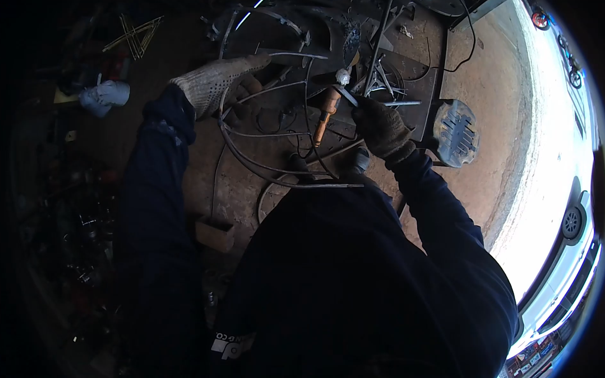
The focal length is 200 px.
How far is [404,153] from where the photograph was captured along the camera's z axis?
313 mm

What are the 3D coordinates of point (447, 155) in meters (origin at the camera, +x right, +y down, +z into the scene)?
(0.659, -0.160, 0.709)

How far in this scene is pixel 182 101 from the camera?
0.606 ft

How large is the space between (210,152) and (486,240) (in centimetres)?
293.3

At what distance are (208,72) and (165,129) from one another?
0.281 feet

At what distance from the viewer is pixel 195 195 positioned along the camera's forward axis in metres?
1.522

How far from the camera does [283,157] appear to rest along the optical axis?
4.127ft

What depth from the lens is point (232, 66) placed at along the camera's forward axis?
0.201 metres

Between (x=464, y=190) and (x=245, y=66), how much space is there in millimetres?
1710

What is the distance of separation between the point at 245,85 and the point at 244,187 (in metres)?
1.177

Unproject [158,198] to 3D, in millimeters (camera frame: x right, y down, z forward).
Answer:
(-170, 10, 187)

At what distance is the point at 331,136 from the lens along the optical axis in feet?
3.893

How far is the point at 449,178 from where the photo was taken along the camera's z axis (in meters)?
1.145

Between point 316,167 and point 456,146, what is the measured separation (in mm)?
855

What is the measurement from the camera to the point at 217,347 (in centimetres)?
13.0

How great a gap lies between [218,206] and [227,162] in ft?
1.235

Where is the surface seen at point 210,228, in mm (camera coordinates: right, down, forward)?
(-716, 304, 1388)

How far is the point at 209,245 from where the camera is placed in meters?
1.340
